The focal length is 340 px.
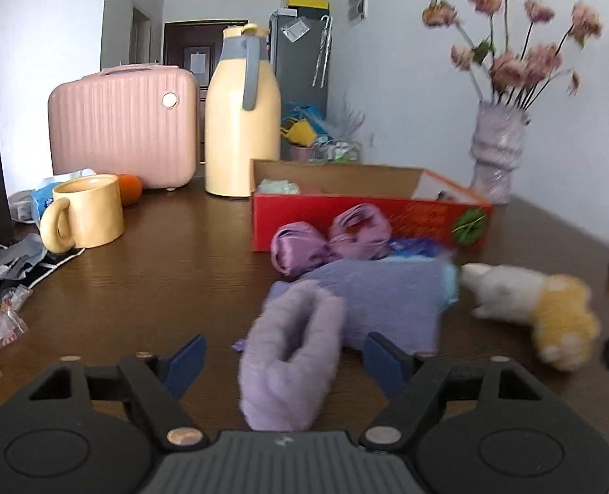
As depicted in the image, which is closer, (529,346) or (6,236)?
(529,346)

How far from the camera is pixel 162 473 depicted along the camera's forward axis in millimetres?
44

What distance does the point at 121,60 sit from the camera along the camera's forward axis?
253.9 cm

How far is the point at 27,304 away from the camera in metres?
0.249

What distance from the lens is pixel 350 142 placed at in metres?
2.228

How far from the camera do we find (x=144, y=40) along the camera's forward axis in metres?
3.227

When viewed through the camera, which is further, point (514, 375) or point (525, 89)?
point (525, 89)

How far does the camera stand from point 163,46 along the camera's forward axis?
386.8cm

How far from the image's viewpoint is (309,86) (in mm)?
2944

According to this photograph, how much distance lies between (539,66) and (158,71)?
0.755 metres

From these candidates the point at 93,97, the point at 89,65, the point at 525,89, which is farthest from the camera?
the point at 89,65

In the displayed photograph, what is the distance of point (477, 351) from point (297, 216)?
9.11 inches

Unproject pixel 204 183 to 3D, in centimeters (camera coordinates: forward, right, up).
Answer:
(66.8, -20.4, 13.2)

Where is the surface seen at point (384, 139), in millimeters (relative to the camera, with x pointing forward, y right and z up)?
(1881, 469, 629)

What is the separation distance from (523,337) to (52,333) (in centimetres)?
42.1

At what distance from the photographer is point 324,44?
2.767m

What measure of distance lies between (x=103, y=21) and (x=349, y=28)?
200.1cm

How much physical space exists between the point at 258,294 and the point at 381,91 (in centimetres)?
189.6

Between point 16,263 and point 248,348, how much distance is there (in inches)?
11.96

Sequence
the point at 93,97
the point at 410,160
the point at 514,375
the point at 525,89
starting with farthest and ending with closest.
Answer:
the point at 410,160 → the point at 525,89 → the point at 93,97 → the point at 514,375

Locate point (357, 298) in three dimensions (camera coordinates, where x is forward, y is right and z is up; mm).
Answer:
(253, 41, -39)

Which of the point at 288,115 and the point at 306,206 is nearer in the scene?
the point at 306,206

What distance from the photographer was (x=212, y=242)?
413 millimetres
